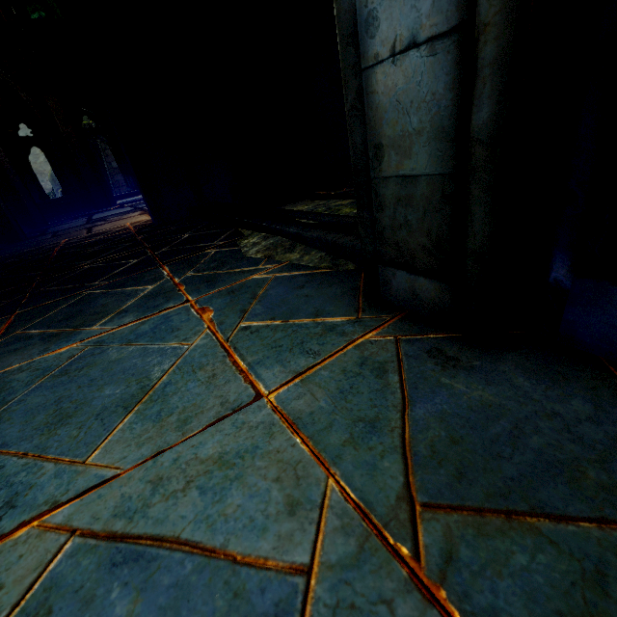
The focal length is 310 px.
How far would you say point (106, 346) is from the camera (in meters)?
1.59

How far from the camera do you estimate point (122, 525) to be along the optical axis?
720mm

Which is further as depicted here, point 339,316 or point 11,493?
point 339,316

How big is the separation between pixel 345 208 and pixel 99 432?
8.19 feet

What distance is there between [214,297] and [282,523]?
1.45 m

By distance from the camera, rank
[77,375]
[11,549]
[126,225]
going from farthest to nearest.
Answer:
[126,225], [77,375], [11,549]

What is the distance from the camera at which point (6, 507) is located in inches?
33.1

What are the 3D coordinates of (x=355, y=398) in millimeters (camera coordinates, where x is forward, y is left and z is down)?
(964, -146, 282)

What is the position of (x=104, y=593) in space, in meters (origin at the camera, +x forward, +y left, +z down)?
(0.61, 0.40, 0.56)

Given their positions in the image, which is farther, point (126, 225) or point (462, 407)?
point (126, 225)

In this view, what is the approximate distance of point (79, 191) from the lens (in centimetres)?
1209

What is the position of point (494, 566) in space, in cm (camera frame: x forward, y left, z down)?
(54, -33, 46)

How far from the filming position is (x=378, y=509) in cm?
67

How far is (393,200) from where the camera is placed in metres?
1.18

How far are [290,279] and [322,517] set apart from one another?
4.68 feet

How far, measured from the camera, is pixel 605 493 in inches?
24.0

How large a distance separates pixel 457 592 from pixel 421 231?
0.99 metres

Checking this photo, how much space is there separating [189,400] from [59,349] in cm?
107

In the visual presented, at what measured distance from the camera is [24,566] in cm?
68

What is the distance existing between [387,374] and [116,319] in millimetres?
1674

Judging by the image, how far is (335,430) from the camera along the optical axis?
2.86 ft

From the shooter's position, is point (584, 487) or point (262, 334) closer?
point (584, 487)

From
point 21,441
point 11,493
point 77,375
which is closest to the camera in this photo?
point 11,493
